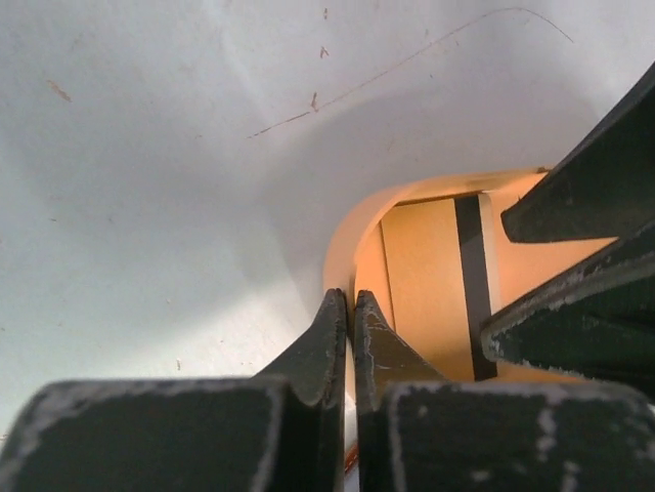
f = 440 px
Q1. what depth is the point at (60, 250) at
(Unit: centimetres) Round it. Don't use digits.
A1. sixteen centimetres

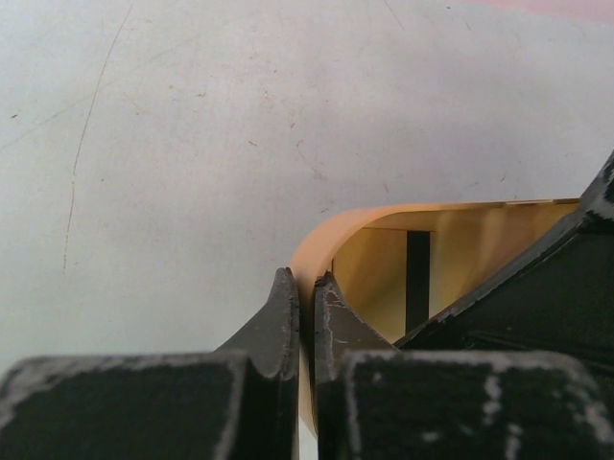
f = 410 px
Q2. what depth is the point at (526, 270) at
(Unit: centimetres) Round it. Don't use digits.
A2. eleven centimetres

